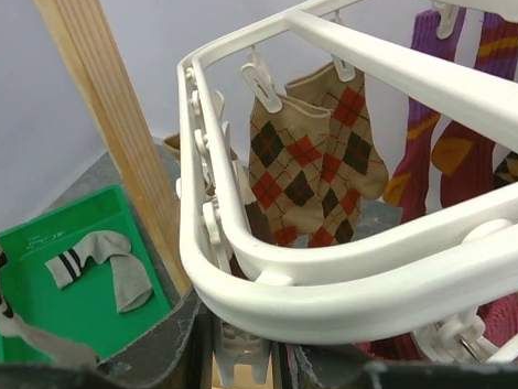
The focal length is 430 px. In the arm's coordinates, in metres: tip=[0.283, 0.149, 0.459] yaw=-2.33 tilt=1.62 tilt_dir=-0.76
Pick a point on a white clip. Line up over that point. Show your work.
White clip: at (255, 71)
Spot straight below the gripper: (243, 286)
Offset right in the image ≈ 0.001 m
Offset up in the image ≈ 0.245 m
Image right, in the arm's axes = (cos(yaw), sin(yaw)) = (cos(-2.33), sin(-2.33)) = (-0.688, -0.725)
Image up, in the arm's axes = (-sin(yaw), cos(yaw)) = (0.725, -0.688)
Move = offset right · image right + offset up · image up = 0.001 · (-0.688, -0.725) + 0.245 · (0.725, -0.688) = (0.177, -0.169) m
New position = tip + move = (0.283, 0.149) + (0.177, -0.169) = (0.460, -0.020) m
Length of the move = √(0.177² + (-0.169)²) = 0.245 m
Lined up before moving (within 0.02 m)? 0.245 ≥ 0.02, so no
